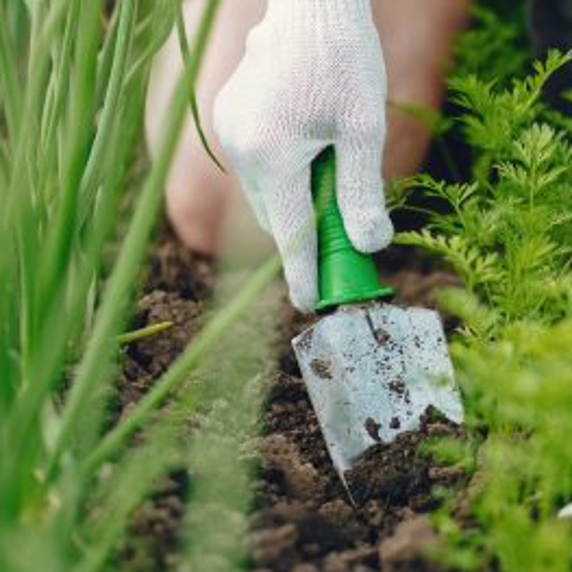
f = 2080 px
- What's the range from the camera to the surface at (244, 520), in metres?
- 0.924 metres
- I need to know: is the white gardening glove at (309, 85) over 1.8 metres from the camera?
- No
- dist the surface at (283, 5) to the garden trowel at (366, 344), in metres?
- 0.197 metres
- I need to know if the trowel's green handle at (338, 246) is closer than 0.7 metres to the camera.
- No
- Need to know the nearer one: the surface at (283, 5) or the surface at (409, 68).
- The surface at (283, 5)
- Depth estimate for the garden trowel at (366, 344), please. I need it in metres.
- 0.994 metres
- how far away is the surface at (325, 131) from the camera in this shot
I need it in metres.
- 1.067 metres
